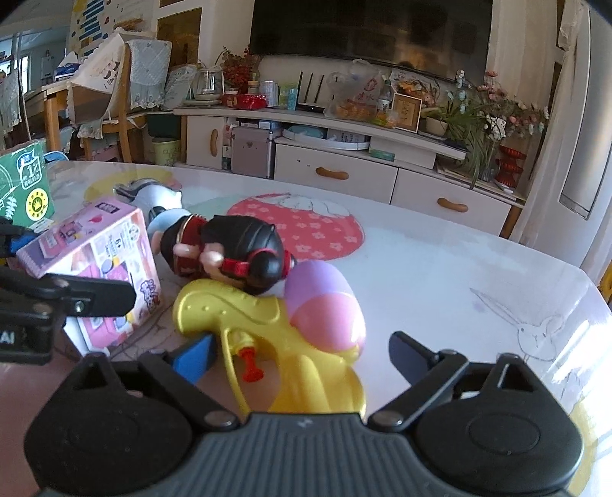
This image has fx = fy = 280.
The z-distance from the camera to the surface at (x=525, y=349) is 16.0 cm.
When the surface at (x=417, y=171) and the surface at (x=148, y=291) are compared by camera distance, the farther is the surface at (x=417, y=171).
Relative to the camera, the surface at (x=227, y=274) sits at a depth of 14.3 cm.
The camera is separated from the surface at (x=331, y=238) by 25.1 cm.
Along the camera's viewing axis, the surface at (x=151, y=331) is 14.9 cm out.
